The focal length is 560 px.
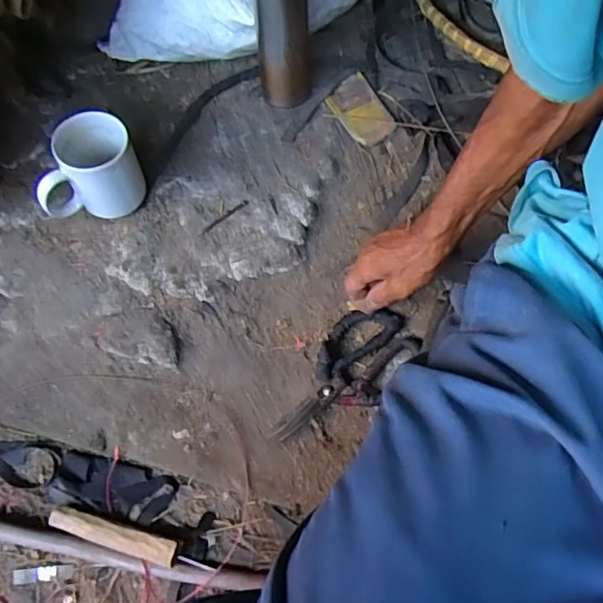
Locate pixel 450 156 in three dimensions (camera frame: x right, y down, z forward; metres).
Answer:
(0.187, -0.182, 0.698)

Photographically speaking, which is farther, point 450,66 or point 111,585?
point 450,66

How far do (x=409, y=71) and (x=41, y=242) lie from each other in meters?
0.53

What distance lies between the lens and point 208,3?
66.6cm

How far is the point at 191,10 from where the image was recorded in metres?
0.68

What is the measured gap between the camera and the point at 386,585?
0.704ft

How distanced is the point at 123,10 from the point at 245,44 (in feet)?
0.54

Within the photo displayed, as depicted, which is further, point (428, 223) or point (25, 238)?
point (25, 238)

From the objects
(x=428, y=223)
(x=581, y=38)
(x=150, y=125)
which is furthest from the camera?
(x=150, y=125)

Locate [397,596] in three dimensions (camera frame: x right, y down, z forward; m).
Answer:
(0.036, 0.112, 0.212)

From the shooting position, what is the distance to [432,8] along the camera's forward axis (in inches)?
28.21

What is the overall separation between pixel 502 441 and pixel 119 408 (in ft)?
1.53

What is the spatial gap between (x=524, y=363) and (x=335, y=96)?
552 mm

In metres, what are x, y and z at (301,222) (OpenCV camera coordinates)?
(0.000, -0.096, 0.675)

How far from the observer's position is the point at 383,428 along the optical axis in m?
0.28

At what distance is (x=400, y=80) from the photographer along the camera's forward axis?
29.95 inches

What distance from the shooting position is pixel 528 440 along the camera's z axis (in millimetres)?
262

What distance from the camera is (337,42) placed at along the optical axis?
774 millimetres

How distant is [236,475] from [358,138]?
442mm

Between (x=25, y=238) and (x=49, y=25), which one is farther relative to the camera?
(x=49, y=25)

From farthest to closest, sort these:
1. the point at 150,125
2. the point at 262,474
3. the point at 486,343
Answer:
the point at 150,125 → the point at 262,474 → the point at 486,343

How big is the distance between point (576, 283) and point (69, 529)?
569 mm

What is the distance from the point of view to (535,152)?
0.44 metres
